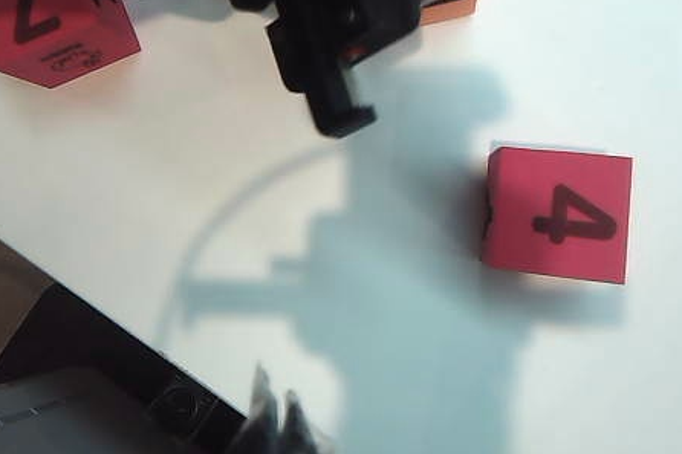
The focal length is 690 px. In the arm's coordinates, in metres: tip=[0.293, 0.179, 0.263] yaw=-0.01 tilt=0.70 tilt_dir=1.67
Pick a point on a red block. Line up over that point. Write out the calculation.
Red block: pixel (560, 204)
Where the gripper would land: (375, 300)
Gap right in the image: about 0.076 m
Gap up in the image: about 0.043 m
Image right, in the arm's axes = (cos(yaw), sin(yaw)) = (cos(-0.01), sin(-0.01)) = (1.000, -0.010)
Image up, in the arm's axes = (-sin(yaw), cos(yaw)) = (0.010, 1.000)
Move = gap right * image right + gap up * image up = 0.076 * (1.000, -0.010) + 0.043 * (0.010, 1.000) = (0.076, 0.042) m
New position = tip + move = (0.293, 0.179) + (0.076, 0.042) = (0.369, 0.221) m
Length of the move = sqrt(0.076^2 + 0.042^2) = 0.087 m
Lined up to begin with (within 0.02 m)? 0.087 >= 0.02, so no
